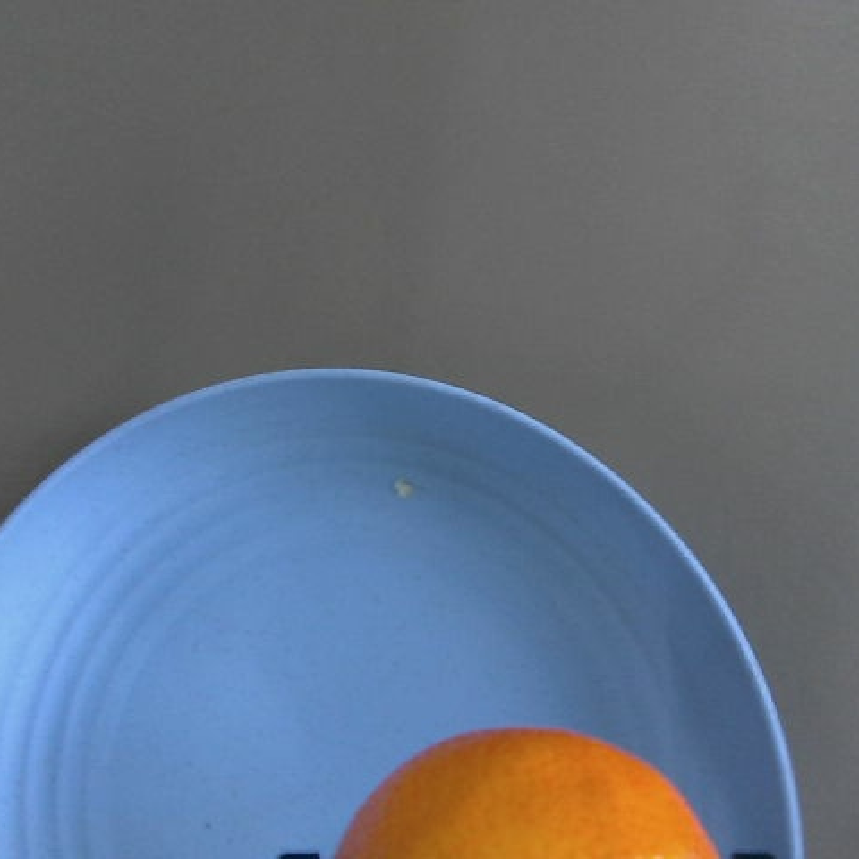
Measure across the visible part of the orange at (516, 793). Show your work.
Real size ~ 5.4 cm
Edges: (373, 793), (680, 793)
Size in the image = 680 - 373 = 307 px
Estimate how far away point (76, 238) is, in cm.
26.7
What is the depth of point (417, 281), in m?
0.25
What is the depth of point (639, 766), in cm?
14.5
